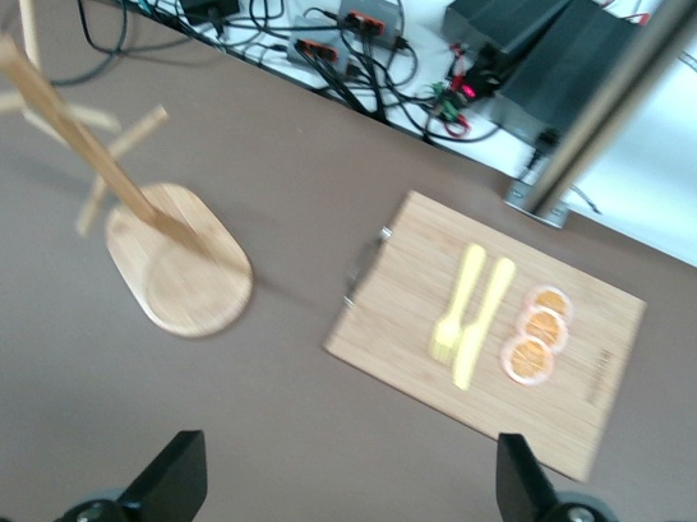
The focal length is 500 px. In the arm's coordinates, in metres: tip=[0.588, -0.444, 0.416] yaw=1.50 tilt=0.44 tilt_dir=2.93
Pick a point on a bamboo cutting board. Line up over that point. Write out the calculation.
Bamboo cutting board: at (404, 332)
Going straight down, the gripper lands at: (351, 456)
Offset right in the picture ≈ 0.062 m
Offset up in the picture ≈ 0.139 m
Picture right, in the arm's axes = (cos(yaw), sin(yaw)) = (cos(1.50), sin(1.50)) = (0.071, 0.997)
Picture up, in the arm's axes = (-sin(yaw), cos(yaw)) = (-0.997, 0.071)
Move = offset right · picture right + offset up · picture up = 0.062 · (0.071, 0.997) + 0.139 · (-0.997, 0.071) = (-0.134, 0.072) m
Target = tip + move = (0.588, -0.444) + (-0.134, 0.072) = (0.454, -0.372) m
Distance to move = √((-0.134)² + 0.072²) = 0.152 m
Already lined up (within 0.02 m)? 0.152 ≥ 0.02, so no
